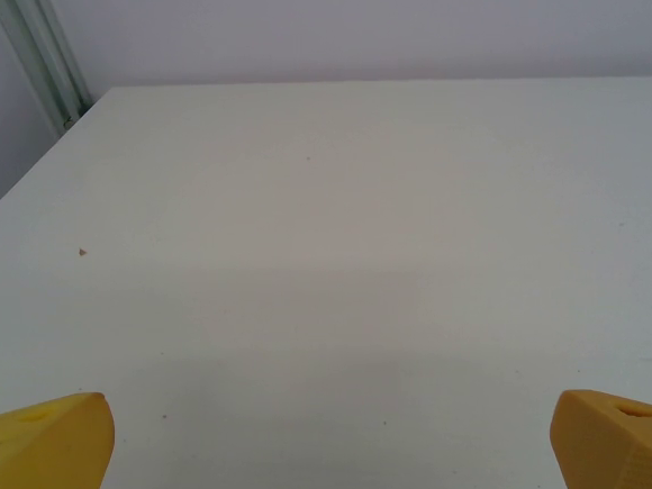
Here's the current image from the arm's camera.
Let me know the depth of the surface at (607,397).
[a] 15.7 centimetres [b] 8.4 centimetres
b
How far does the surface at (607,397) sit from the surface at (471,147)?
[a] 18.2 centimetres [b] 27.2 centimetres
b
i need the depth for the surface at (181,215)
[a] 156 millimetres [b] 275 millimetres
b
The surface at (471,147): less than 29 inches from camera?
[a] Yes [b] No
a
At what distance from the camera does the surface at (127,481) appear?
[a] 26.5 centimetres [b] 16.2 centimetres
b
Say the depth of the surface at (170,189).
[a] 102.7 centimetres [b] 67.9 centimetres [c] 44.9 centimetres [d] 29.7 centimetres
d
